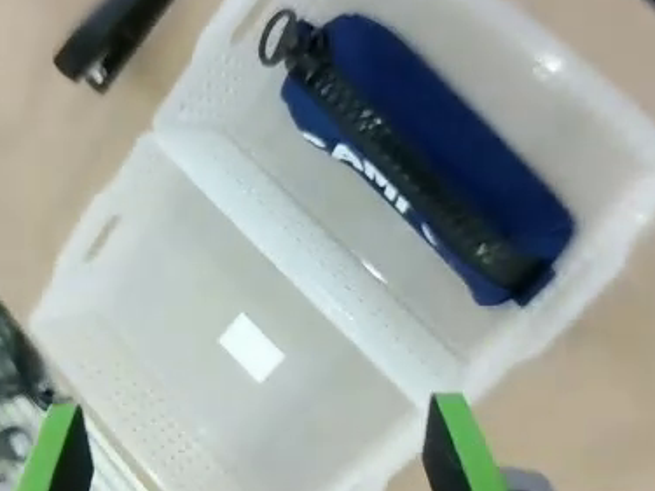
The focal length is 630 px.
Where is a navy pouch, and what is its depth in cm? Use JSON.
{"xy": [365, 100], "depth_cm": 35.1}
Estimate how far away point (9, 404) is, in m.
0.86
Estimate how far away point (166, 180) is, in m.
0.50
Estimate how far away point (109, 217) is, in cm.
48.4
